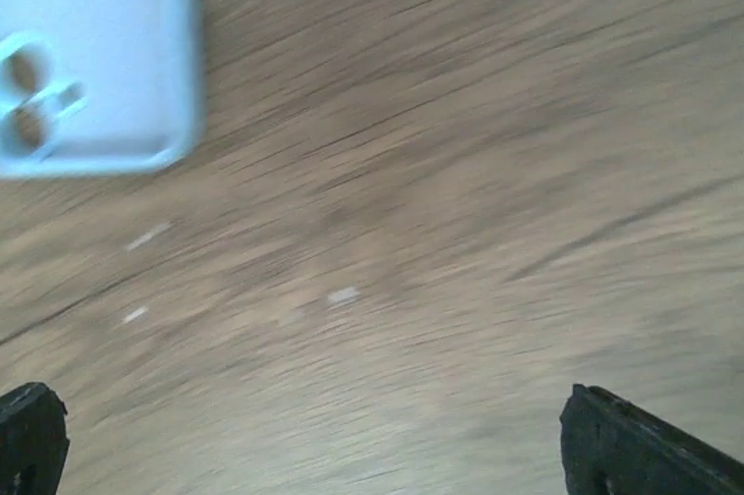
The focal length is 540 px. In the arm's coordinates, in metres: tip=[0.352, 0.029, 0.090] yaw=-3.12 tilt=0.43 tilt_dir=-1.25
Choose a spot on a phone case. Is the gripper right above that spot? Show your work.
Phone case: at (74, 63)
Spot straight below the gripper: (344, 328)
Error right in the picture ≈ -0.087 m
Error up in the picture ≈ 0.086 m
Picture right, in the arm's axes = (cos(yaw), sin(yaw)) = (cos(-3.12), sin(-3.12)) = (-1.000, -0.022)
Picture up, in the arm's axes = (-sin(yaw), cos(yaw)) = (0.022, -1.000)
Move = error right × picture right + error up × picture up = -0.087 × (-1.000, -0.022) + 0.086 × (0.022, -1.000) = (0.089, -0.084) m
Goal = tip + move = (0.352, 0.029) + (0.089, -0.084) = (0.441, -0.055) m
Length of the move = √(0.089² + (-0.084)²) = 0.122 m
Lined up (within 0.02 m)? 0.122 ≥ 0.02, so no
